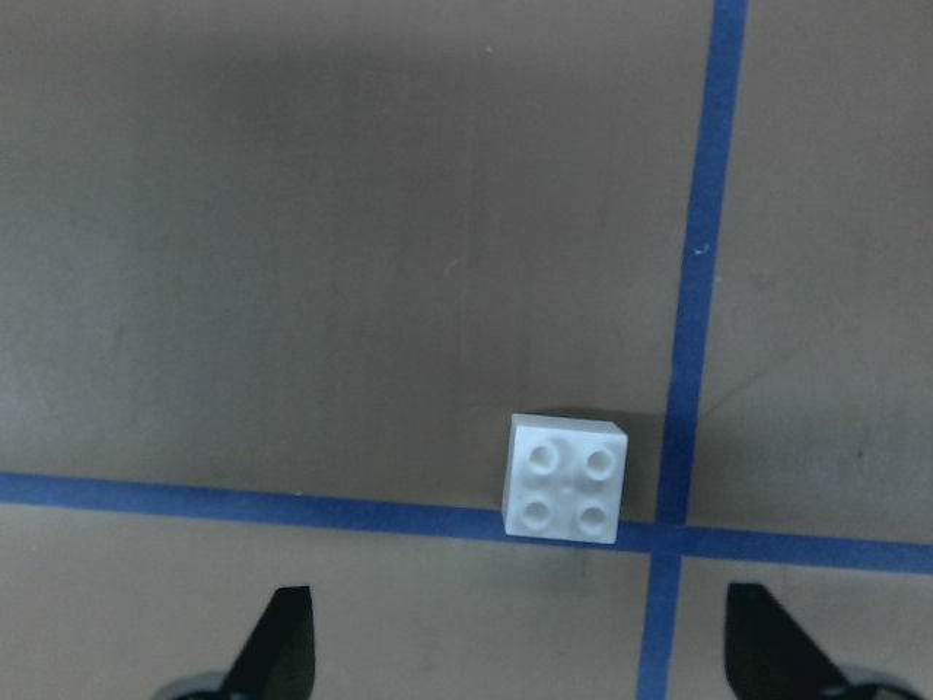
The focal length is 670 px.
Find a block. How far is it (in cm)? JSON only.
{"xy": [564, 473], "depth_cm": 19.3}
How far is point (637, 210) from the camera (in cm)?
20.3
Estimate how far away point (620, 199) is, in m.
0.20
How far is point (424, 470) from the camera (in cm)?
20.9
